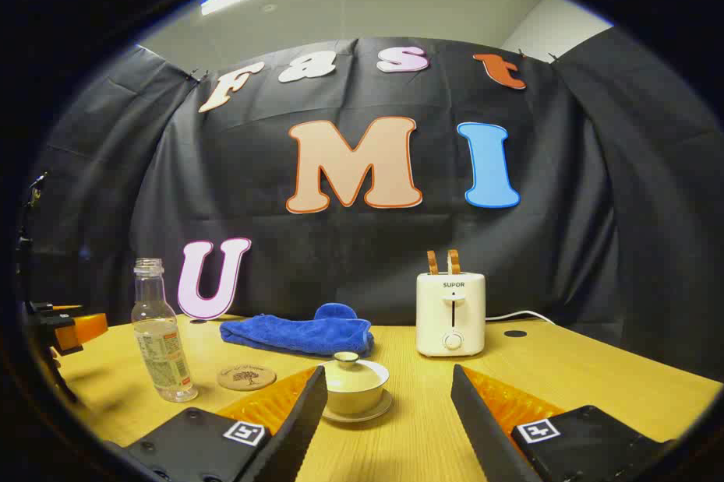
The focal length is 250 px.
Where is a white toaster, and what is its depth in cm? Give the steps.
Pixel: (450, 313)
Edge pixels: (416, 314), (485, 314)
Apparent size = 485 - 416 = 69 px
True size ≈ 12.9 cm
Depth = focal length × true size / apparent size = 250 × 12.9 / 69 = 46.7 cm
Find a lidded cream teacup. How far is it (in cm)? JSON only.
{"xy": [354, 385], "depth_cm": 22.7}
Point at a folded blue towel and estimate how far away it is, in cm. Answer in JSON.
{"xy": [299, 332], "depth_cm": 49.9}
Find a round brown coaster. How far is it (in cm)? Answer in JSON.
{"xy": [247, 376], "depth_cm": 31.3}
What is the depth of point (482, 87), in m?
0.667
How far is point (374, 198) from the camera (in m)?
0.684
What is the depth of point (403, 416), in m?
0.245
